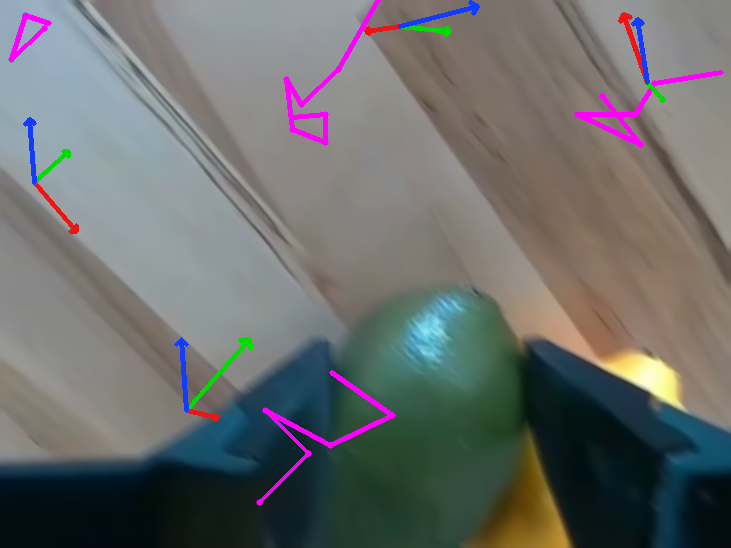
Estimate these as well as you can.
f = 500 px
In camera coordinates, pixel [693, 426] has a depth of 2.5 inches.
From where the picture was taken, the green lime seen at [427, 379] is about 3.7 inches away.
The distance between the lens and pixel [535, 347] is 3.8 inches.
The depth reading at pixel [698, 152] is 4.6 inches.
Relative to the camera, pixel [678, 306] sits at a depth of 5.2 inches.
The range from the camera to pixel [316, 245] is 5.0 inches.
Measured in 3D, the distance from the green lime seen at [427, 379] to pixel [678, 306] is 3.3 inches.
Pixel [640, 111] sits 4.4 inches from the camera.
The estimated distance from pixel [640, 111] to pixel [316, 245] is 3.3 inches.
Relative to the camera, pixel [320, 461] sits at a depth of 3.5 inches.
